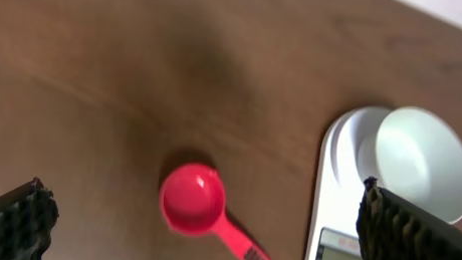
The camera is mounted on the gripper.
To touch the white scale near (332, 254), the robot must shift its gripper 12.8 cm right, 22.9 cm down and 15.6 cm forward.
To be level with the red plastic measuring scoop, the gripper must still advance 18.5 cm.
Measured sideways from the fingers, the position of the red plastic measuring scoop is 1.8 cm left.
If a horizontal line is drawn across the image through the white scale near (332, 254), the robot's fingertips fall above it.
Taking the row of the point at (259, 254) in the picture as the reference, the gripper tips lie above it.
